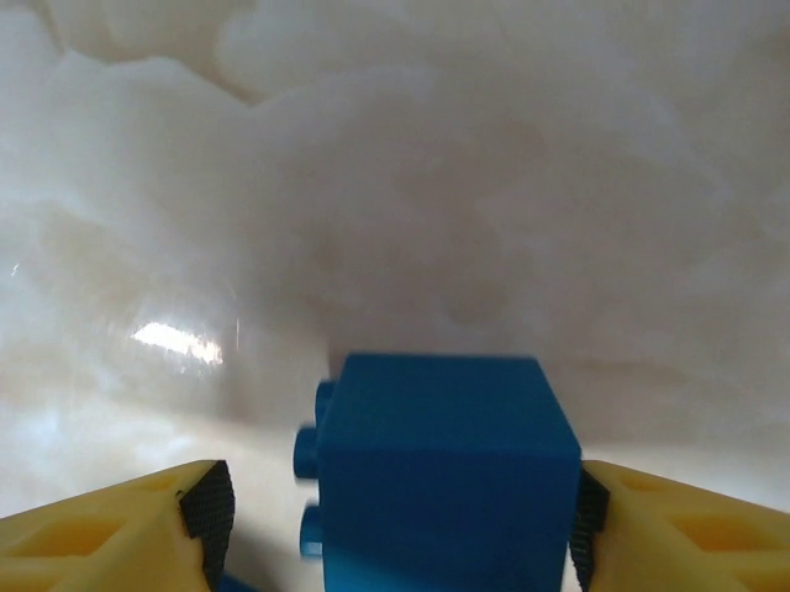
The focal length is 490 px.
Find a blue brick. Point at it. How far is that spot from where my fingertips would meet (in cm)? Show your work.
Where the fingertips would meet: pixel (398, 484), depth ≈ 9.3 cm
Blue brick: pixel (442, 456), depth ≈ 7.0 cm
Ahead = object depth - fingertip depth = 7.0 - 9.3 = -2.3 cm
Right of the fingertips ≈ 0.6 cm
Down from the fingertips ≈ -1.3 cm
Total distance = √(ahead² + right² + down²) = √((-2.3)² + 0.6² + (-1.3)²) = 2.7 cm
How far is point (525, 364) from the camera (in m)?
0.095
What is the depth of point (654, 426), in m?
0.101
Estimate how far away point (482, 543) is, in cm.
7.4
